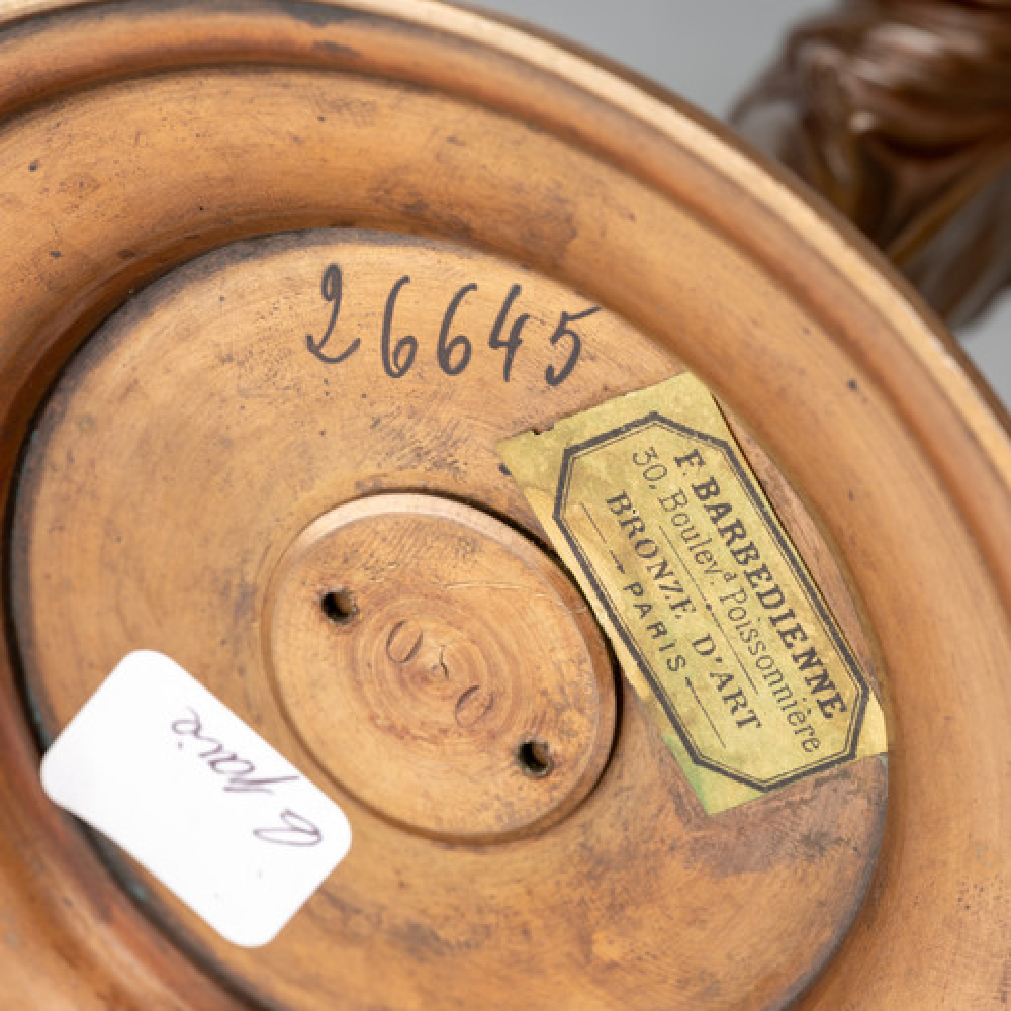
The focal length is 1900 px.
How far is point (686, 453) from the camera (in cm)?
15.4
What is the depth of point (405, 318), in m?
0.161
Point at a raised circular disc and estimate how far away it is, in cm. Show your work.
Position in the image: (439, 666)
Edges: (302, 536), (581, 799)
Span in pixels = sqrt((581 - 302)**2 + (799 - 536)**2) = 383 px
Physical span ~ 3.4 cm
Distance from the camera = focal length * physical span / span in pixels = 1900 * 3.4 / 383 = 16.9 cm
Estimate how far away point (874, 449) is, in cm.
13.7
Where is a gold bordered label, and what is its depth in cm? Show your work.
Position in the image: (700, 593)
Edges: (587, 411), (809, 775)
Span in pixels = sqrt((809 - 587)**2 + (775 - 411)**2) = 426 px
Physical span ~ 3.5 cm
Distance from the camera = focal length * physical span / span in pixels = 1900 * 3.5 / 426 = 15.6 cm
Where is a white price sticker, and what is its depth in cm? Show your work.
Position in the image: (197, 797)
Edges: (87, 704), (310, 894)
Span in pixels = sqrt((310 - 87)**2 + (894 - 704)**2) = 293 px
Physical span ~ 2.9 cm
Distance from the camera = focal length * physical span / span in pixels = 1900 * 2.9 / 293 = 18.8 cm
